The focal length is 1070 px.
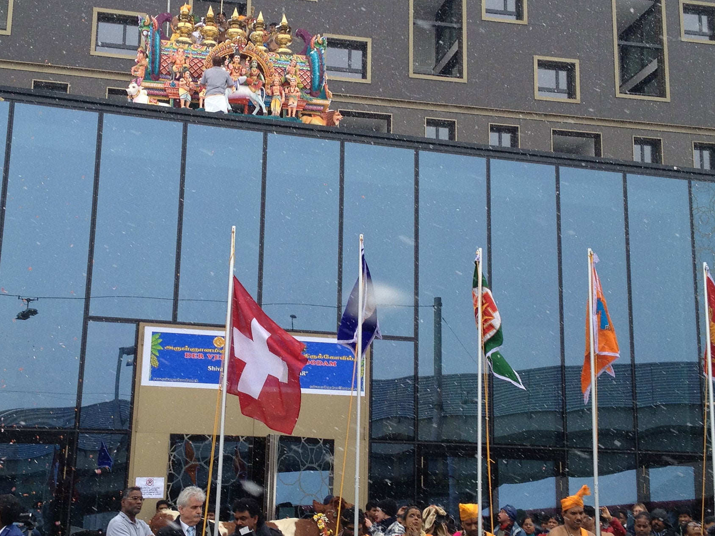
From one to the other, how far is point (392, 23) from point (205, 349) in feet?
50.7

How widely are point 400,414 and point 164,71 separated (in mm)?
8515

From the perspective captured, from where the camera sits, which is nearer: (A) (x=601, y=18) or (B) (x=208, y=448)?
(B) (x=208, y=448)

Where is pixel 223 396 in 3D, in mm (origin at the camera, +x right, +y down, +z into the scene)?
(-1358, 1306, 10807)

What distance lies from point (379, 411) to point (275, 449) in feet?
7.11

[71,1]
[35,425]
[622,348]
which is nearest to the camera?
[35,425]

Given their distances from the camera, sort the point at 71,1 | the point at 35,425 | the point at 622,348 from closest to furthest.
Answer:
the point at 35,425 < the point at 622,348 < the point at 71,1

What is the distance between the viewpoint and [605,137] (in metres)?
32.9

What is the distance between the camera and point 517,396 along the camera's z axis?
2075cm

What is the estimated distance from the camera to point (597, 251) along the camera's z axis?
21964mm

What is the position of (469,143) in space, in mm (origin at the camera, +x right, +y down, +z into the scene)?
(2264, -2523, 21642)

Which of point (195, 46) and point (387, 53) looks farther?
point (387, 53)

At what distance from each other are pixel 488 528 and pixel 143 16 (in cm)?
1614

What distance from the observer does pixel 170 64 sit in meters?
21.9

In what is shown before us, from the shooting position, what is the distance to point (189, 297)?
757 inches

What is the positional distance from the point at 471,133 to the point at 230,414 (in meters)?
15.5

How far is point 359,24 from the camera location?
31.1m

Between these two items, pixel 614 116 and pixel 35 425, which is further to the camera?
pixel 614 116

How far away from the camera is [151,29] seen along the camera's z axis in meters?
22.4

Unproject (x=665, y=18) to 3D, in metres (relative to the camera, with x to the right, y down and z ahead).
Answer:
(9.61, -7.79, 33.49)

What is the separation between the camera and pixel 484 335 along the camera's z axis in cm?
1413

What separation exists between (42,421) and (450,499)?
7.45 meters

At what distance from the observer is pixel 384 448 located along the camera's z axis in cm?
1967
